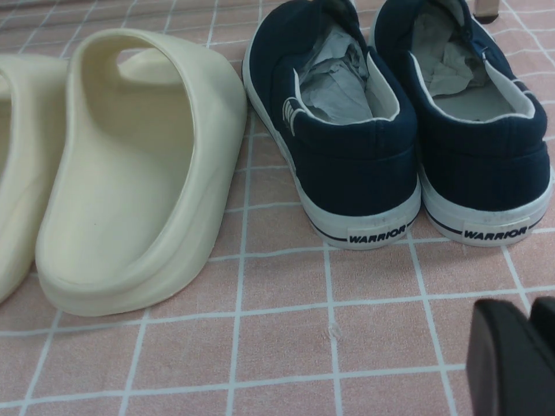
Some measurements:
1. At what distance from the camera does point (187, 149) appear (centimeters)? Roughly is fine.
Depth: 36 centimeters.
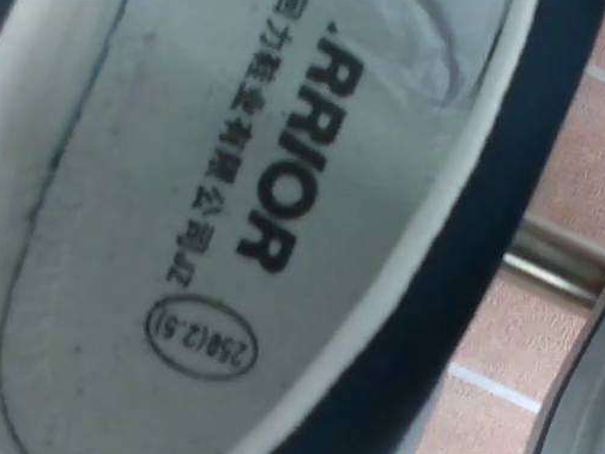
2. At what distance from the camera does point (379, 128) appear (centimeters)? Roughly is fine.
Depth: 15 centimeters.
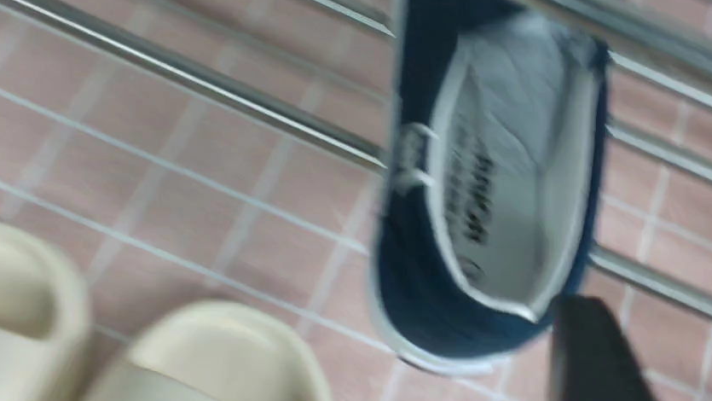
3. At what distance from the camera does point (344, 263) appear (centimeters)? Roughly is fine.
Depth: 37 centimeters.
